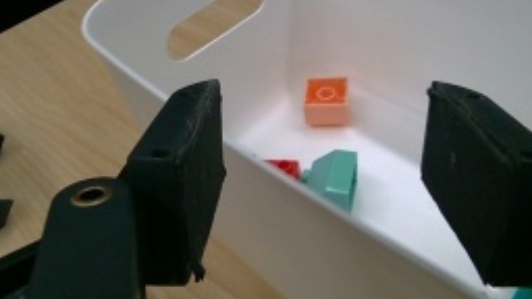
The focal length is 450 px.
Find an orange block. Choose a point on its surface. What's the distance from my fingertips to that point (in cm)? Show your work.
Where the fingertips would meet: pixel (323, 128), depth ≈ 11.2 cm
Orange block: pixel (327, 106), depth ≈ 32.2 cm
Ahead = object depth − fingertip depth = 32.2 − 11.2 = 21.0 cm
Right of the fingertips ≈ 1.9 cm
Down from the fingertips ≈ -0.3 cm
Distance = √(ahead² + right² + down²) = √(21.0² + 1.9² + (-0.3)²) = 21.1 cm
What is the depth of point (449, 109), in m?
0.09
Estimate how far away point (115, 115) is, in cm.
39.1
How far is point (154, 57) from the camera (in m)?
0.26
